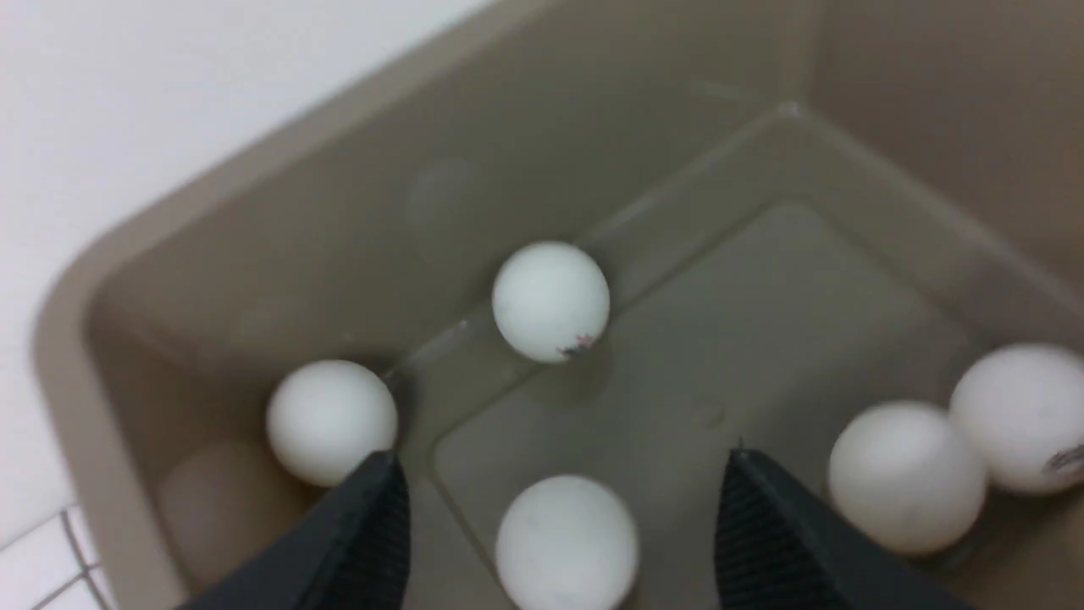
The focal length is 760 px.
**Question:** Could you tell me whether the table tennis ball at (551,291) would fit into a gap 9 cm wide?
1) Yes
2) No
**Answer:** 1)

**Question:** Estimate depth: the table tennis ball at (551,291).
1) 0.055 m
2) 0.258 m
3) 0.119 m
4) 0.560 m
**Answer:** 2)

